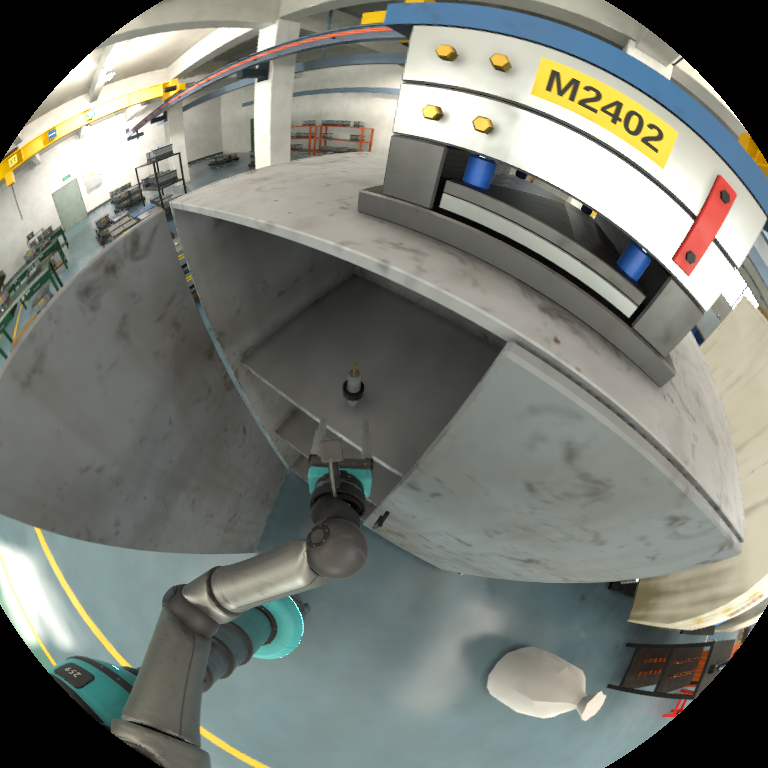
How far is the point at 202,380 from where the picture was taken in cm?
50.1

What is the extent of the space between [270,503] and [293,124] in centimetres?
1262.6

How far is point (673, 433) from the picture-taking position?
0.421 feet

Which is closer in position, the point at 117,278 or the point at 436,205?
the point at 436,205

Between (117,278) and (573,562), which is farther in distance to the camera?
(573,562)

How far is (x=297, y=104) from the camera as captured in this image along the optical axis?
5.813m

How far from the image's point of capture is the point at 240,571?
0.225 meters

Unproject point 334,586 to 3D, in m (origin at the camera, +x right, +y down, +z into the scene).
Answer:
(-0.245, 1.002, 1.041)

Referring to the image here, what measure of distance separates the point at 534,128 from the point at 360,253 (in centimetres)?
16.0

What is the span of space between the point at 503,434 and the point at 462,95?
0.263 m

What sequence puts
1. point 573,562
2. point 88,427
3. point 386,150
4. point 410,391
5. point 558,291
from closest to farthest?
point 558,291, point 88,427, point 573,562, point 410,391, point 386,150

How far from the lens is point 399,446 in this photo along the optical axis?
560 mm

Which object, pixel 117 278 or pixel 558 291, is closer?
pixel 558 291

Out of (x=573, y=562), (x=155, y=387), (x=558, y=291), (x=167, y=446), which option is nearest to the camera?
(x=558, y=291)

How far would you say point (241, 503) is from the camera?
831 millimetres

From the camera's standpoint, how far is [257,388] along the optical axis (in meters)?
0.756

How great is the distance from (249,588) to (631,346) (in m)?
0.450

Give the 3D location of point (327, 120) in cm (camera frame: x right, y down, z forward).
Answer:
(-190.2, -887.2, 570.6)

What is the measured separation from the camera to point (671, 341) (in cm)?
12.6

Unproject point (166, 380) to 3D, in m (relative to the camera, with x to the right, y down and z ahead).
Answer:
(-0.410, -0.007, 0.387)

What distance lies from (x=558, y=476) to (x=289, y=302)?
2.338 feet

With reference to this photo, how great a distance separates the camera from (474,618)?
0.988 m

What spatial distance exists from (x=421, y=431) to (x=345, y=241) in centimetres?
47.2
